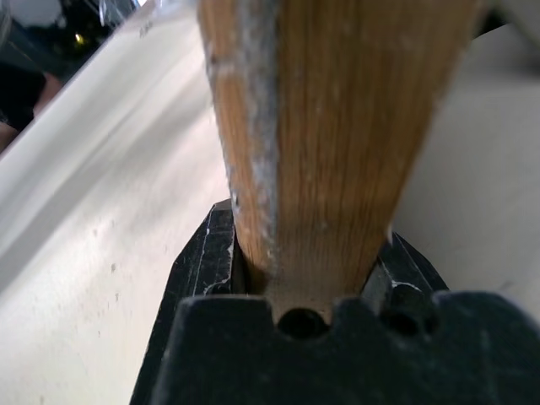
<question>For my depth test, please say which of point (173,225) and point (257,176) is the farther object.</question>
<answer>Point (173,225)</answer>
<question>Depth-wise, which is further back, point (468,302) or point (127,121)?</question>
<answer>Point (127,121)</answer>
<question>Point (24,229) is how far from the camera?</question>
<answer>29.2 cm</answer>
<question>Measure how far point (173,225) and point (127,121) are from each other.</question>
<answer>17.1 cm</answer>
